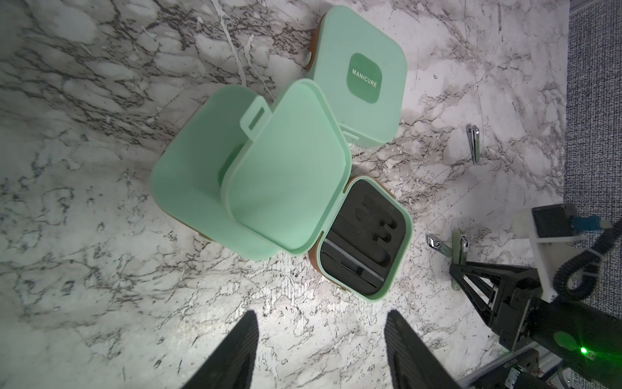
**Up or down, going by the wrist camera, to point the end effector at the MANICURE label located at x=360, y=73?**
up

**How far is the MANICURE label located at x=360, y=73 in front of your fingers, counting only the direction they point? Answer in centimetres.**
17.5 cm

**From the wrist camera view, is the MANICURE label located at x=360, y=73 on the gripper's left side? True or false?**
false

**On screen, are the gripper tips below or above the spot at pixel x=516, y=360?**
above

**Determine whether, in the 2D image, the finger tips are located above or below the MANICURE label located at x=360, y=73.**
below

